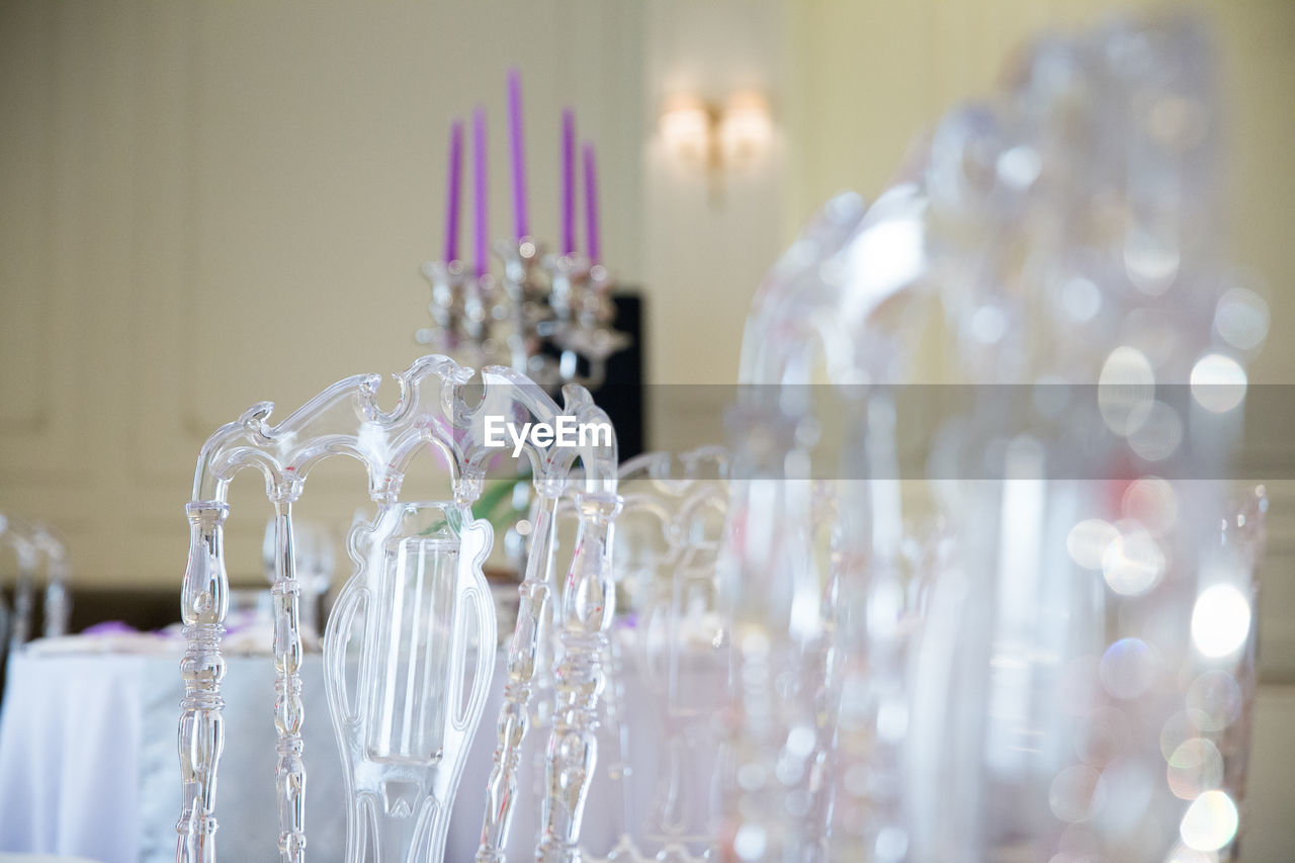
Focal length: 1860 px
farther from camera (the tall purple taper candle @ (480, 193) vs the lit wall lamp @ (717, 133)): the lit wall lamp
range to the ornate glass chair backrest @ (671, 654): 7.2 feet
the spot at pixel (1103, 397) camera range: 4.6 feet
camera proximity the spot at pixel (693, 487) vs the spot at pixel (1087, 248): the spot at pixel (1087, 248)
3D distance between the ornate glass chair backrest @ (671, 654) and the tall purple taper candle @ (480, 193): 2.4 feet
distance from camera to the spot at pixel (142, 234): 15.7 feet
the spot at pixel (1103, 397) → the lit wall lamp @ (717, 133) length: 10.6 feet
